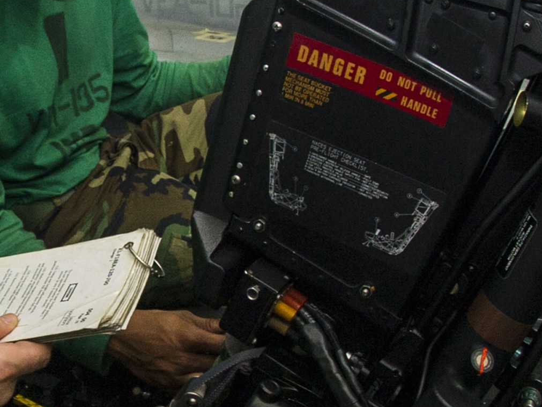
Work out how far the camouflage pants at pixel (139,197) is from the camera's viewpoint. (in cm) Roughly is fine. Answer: around 222 cm
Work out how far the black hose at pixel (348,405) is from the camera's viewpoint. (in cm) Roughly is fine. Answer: around 161 cm
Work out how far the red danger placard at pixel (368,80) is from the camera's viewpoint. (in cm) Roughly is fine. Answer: around 155 cm
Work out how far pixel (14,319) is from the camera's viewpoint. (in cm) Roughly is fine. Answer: around 163 cm
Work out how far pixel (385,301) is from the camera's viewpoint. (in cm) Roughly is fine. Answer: around 161 cm
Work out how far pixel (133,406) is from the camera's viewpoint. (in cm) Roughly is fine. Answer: around 219 cm
